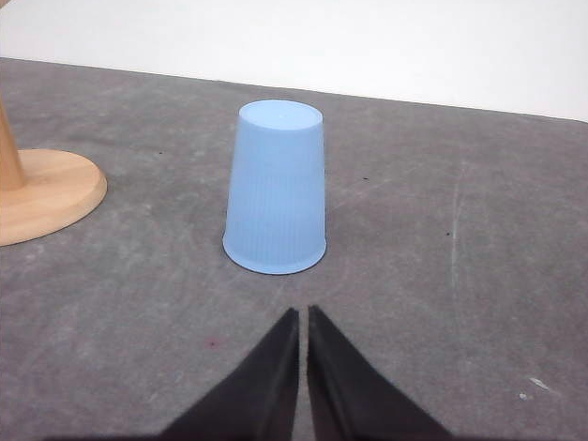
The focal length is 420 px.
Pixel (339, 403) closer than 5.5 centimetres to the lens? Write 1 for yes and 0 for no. 0
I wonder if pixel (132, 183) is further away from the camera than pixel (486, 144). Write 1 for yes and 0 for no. 0
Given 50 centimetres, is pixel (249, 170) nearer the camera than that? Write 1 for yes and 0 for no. 1
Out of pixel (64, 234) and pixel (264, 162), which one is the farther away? Pixel (64, 234).
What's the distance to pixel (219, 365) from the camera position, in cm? 24.4 centimetres.
